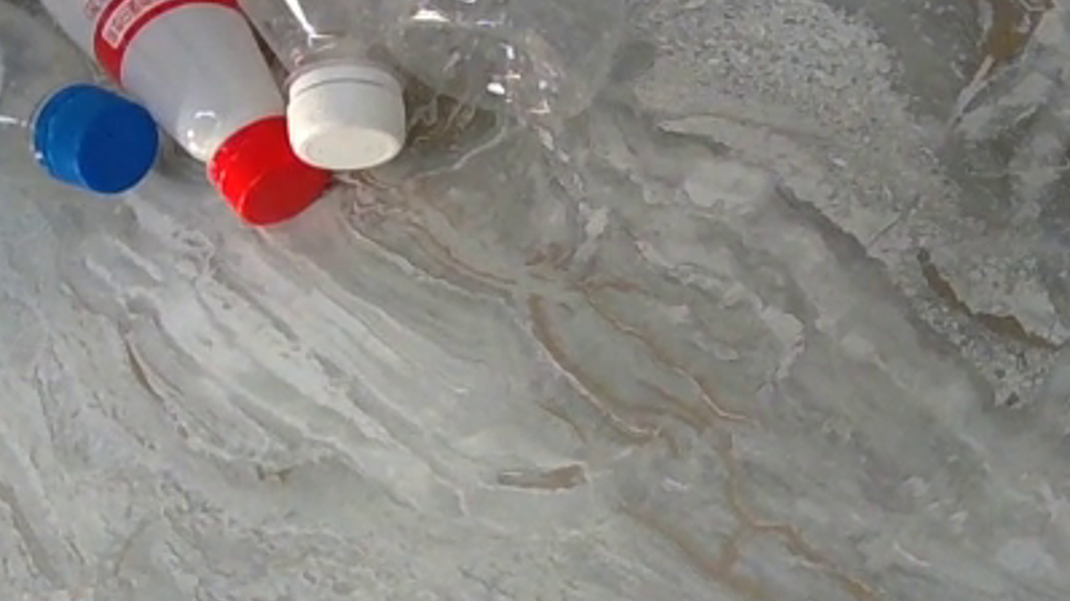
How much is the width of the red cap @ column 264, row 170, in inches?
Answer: About 1in across.
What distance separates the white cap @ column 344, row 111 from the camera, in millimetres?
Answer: 283mm from the camera.
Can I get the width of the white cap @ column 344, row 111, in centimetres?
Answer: Roughly 3cm.
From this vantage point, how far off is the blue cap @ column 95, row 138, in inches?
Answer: 12in or so.
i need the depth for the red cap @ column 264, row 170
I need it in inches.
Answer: Looks like 12in.
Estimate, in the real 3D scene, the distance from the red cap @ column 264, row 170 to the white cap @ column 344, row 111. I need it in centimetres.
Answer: Straight line: 3cm.
